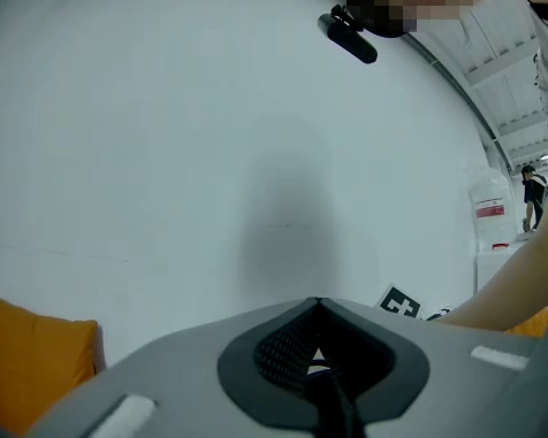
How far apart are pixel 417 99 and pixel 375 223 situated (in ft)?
2.86

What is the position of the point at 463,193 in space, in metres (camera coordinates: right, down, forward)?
(1.081, -0.153, 0.636)

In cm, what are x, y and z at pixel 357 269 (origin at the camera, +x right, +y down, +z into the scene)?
(21.3, 13.5, 40.7)

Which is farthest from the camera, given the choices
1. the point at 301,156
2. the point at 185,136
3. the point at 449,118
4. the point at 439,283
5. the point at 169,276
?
the point at 449,118

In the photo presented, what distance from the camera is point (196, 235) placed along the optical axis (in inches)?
13.36

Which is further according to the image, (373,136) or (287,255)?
(373,136)

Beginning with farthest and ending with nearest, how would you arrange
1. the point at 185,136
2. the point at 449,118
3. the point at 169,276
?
the point at 449,118 > the point at 185,136 > the point at 169,276

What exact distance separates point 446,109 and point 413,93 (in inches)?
20.74

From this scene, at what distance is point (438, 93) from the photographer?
2.570 feet

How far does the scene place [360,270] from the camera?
16.08 inches

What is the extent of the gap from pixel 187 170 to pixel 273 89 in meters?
0.32

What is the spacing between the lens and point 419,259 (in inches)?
18.42

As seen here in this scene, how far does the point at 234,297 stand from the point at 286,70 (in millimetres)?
633

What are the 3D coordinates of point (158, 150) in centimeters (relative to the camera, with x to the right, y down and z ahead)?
(-25.2, -14.3, 34.0)

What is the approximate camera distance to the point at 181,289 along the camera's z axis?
1.038 ft

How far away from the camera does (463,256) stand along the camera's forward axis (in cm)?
55.8

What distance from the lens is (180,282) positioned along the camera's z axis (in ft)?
1.04

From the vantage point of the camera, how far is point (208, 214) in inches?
13.78

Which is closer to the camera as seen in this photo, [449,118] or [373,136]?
[373,136]

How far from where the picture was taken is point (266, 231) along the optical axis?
371 mm

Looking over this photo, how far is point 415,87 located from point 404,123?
464mm

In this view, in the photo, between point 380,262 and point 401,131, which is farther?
point 401,131

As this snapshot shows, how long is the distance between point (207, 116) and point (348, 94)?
47.2cm
